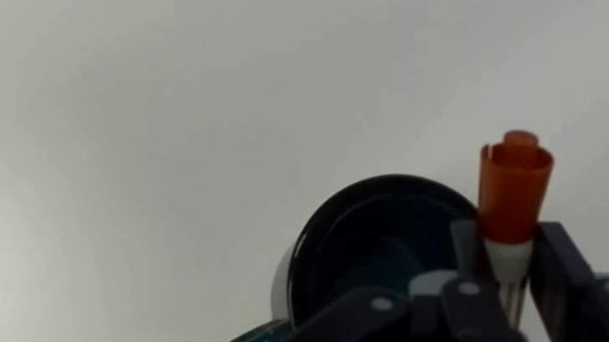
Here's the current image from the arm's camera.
measured depth of the orange-brown cap at <513, 194> ... 148 mm
closer: pixel <526, 216> or pixel <32, 328> ... pixel <526, 216>
pixel <35, 149> distance from lens ... 333 mm
pixel <599, 134> depth value ... 397 mm
distance camera to pixel <282, 81> ... 365 mm
camera-to-pixel <274, 57> distance ... 368 mm
